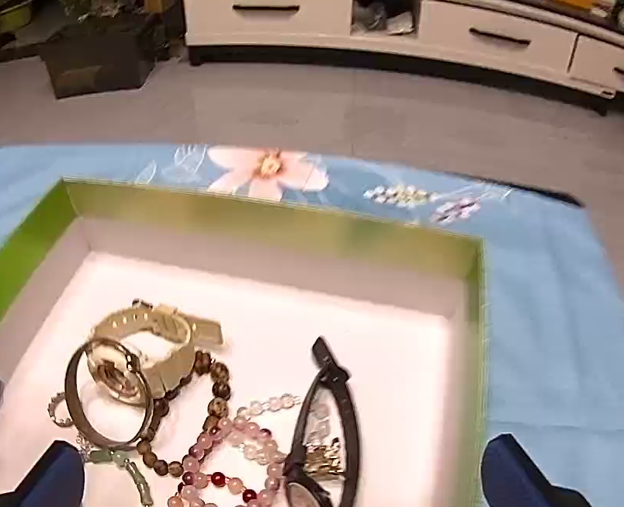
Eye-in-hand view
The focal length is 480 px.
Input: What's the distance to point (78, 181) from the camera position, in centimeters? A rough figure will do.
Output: 29 cm
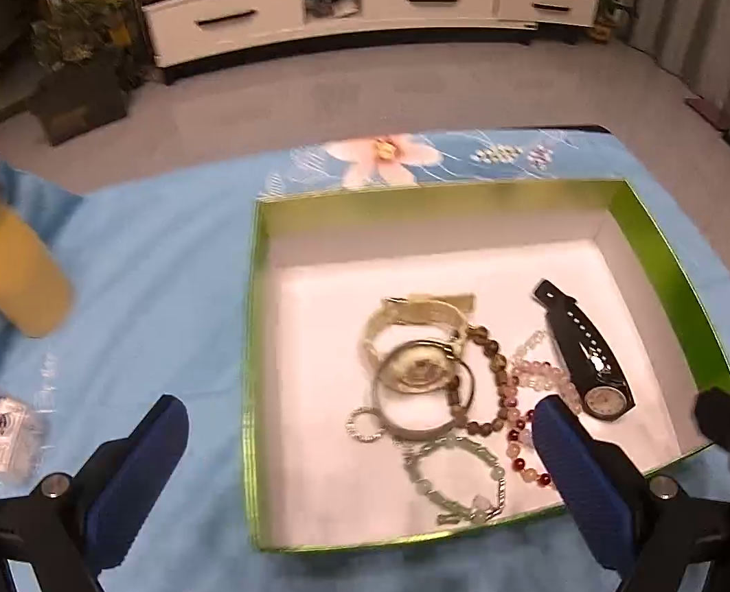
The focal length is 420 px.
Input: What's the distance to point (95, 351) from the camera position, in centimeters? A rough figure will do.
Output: 28 cm
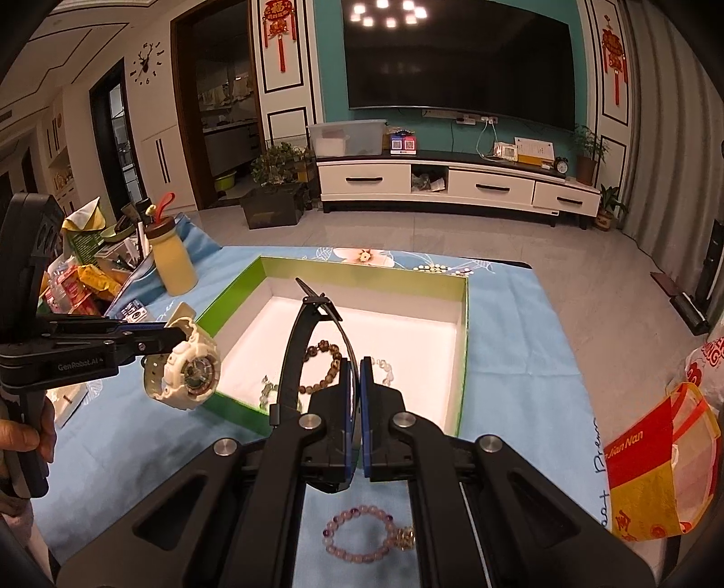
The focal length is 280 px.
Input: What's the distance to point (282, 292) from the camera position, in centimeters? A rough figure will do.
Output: 40 cm
